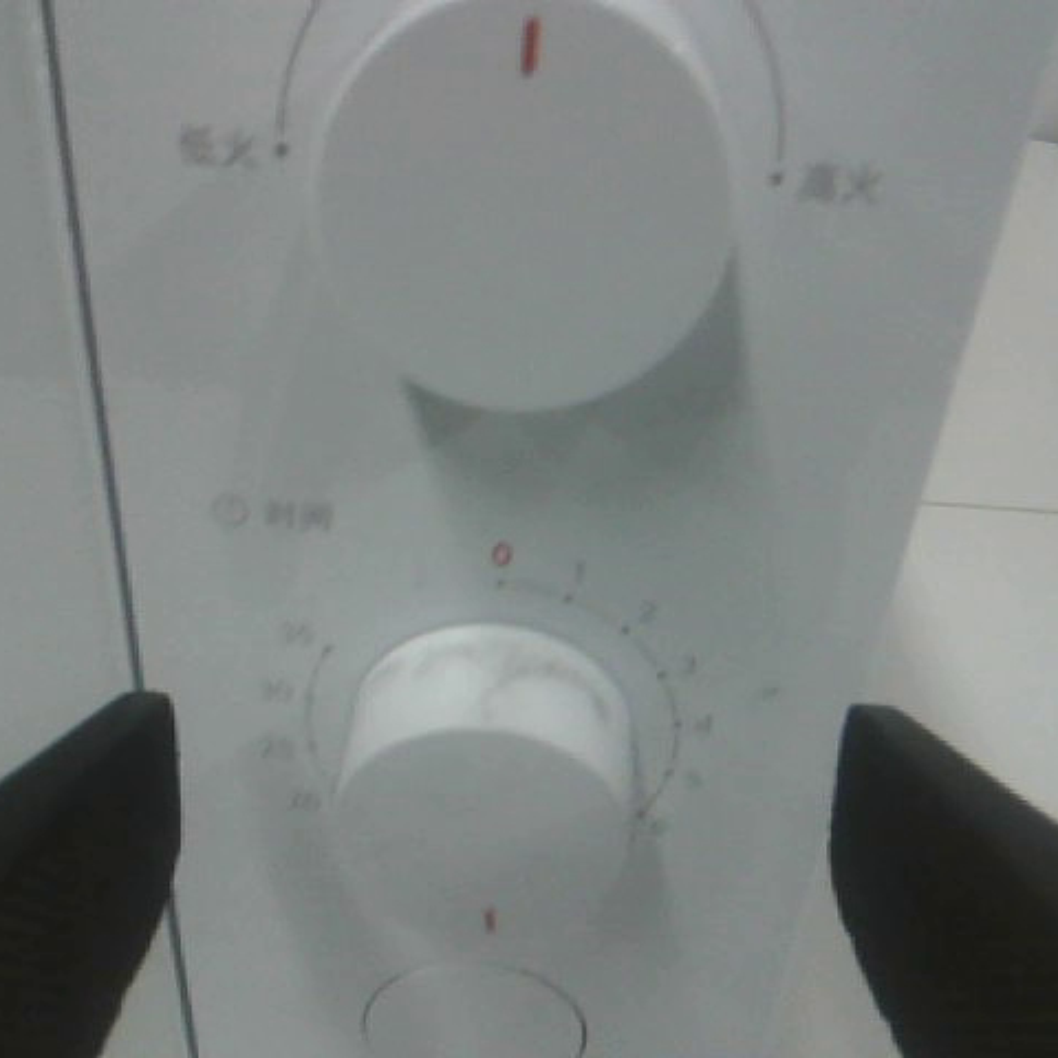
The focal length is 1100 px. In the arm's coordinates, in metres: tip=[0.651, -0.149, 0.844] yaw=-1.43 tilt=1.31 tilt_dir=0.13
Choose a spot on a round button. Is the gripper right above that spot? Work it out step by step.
Round button: pixel (470, 1019)
Where the gripper would land: (516, 797)
Gap right in the image ≈ -0.001 m
Gap up in the image ≈ 0.013 m, ignoring height (the point only appears below the landing spot because of the viewpoint)
Image right, in the arm's axes = (cos(yaw), sin(yaw)) = (cos(-1.43), sin(-1.43)) = (0.140, -0.990)
Image up, in the arm's axes = (-sin(yaw), cos(yaw)) = (0.990, 0.140)
Move = gap right × image right + gap up × image up = -0.001 × (0.140, -0.990) + 0.013 × (0.990, 0.140) = (0.013, 0.003) m
Target = tip + move = (0.651, -0.149) + (0.013, 0.003) = (0.664, -0.146) m
Length of the move = √(0.013² + 0.003²) = 0.013 m
Lined up (within 0.02 m)? 0.013 < 0.02, so yes
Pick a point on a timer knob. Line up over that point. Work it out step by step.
Timer knob: pixel (483, 763)
Where the gripper would land: (516, 797)
Gap right in the image ≈ -0.004 m
Gap up in the image ≈ 0.003 m
Image right, in the arm's axes = (cos(yaw), sin(yaw)) = (cos(-1.43), sin(-1.43)) = (0.140, -0.990)
Image up, in the arm's axes = (-sin(yaw), cos(yaw)) = (0.990, 0.140)
Move = gap right × image right + gap up × image up = -0.004 × (0.140, -0.990) + 0.003 × (0.990, 0.140) = (0.002, 0.004) m
Target = tip + move = (0.651, -0.149) + (0.002, 0.004) = (0.653, -0.145) m
Length of the move = √(0.002² + 0.004²) = 0.004 m
Lined up already (within 0.02 m)? 0.004 < 0.02, so yes
